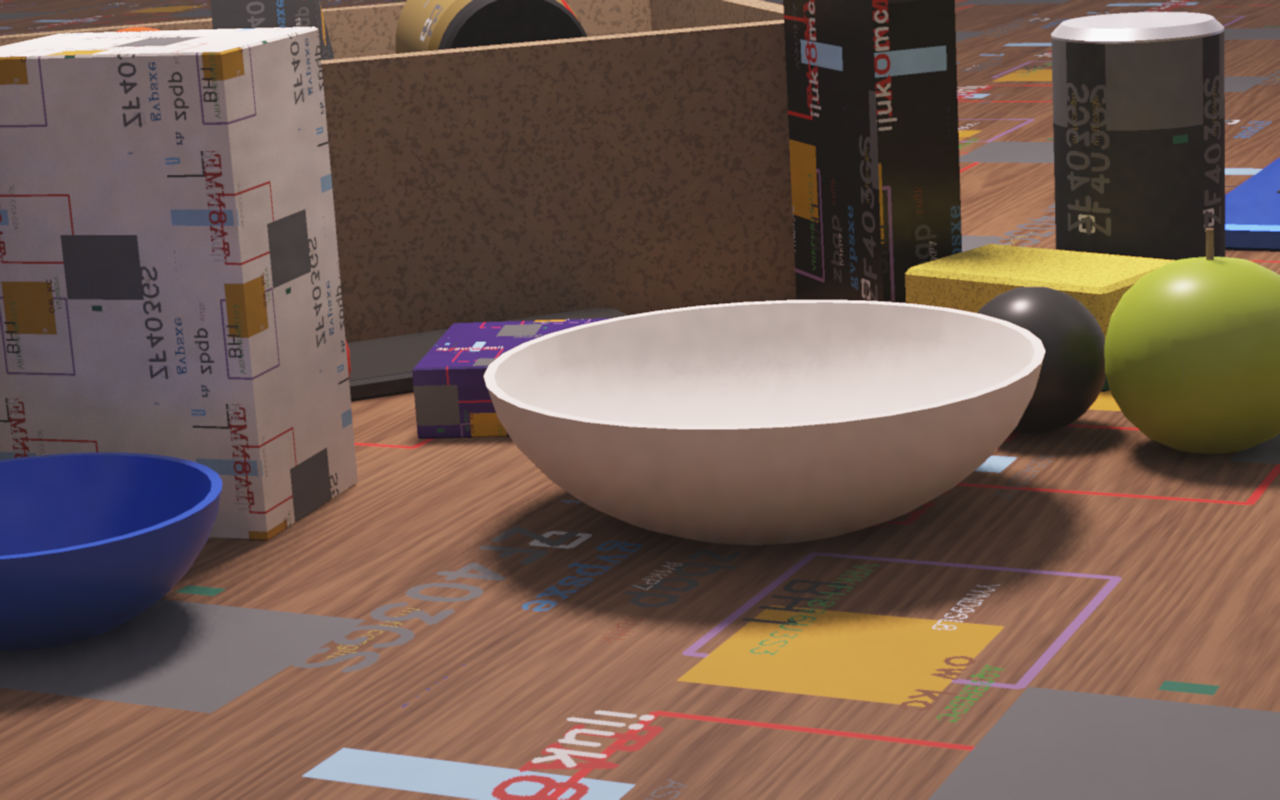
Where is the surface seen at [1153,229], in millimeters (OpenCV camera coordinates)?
(197, -65, 996)

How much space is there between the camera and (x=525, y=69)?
1.07 m

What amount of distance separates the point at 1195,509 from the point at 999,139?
31.01 inches

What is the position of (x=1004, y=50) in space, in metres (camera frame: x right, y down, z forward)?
(0.281, -0.269, 2.004)

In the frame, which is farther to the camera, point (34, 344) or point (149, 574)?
point (34, 344)

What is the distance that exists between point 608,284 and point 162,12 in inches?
71.79

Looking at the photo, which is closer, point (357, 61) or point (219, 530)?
point (219, 530)

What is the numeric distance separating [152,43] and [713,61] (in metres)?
0.34

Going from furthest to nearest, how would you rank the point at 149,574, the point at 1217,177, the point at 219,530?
the point at 1217,177 > the point at 219,530 > the point at 149,574

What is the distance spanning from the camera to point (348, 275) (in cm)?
107.2

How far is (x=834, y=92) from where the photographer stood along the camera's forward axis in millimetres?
1033

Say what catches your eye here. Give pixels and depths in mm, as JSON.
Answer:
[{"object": "bowl", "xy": [766, 387], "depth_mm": 881}]

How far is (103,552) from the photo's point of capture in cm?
69.7

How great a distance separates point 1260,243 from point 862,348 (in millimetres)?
363

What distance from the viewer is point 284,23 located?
1098 mm

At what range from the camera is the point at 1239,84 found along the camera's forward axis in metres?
1.73

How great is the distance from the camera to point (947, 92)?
1.01 m

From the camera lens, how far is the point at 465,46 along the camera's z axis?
1.14 meters
